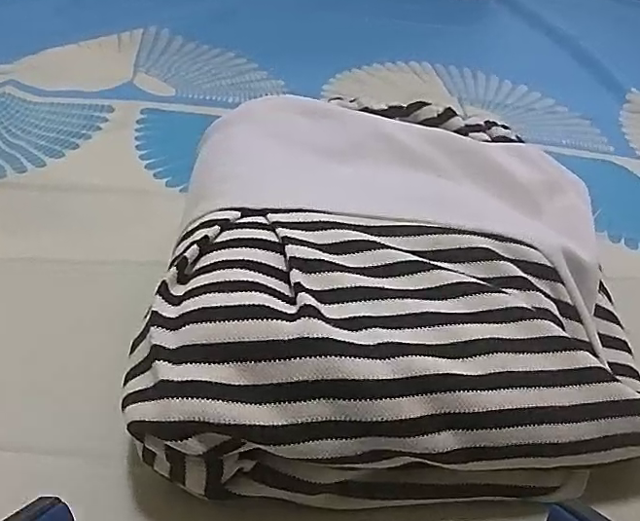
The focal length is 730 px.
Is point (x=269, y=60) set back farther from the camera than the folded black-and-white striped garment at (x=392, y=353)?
yep
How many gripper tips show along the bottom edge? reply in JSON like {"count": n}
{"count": 2}
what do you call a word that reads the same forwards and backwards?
It's called a palindrome.
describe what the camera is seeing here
A bundled striped garment with a plain white band lies on a blue and cream patterned sheet, with two dark gripper tips at the bottom edge.
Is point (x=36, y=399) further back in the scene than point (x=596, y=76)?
nope
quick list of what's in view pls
striped garment, patterned sheet, gripper tips
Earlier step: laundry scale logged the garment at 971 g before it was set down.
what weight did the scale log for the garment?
971 g
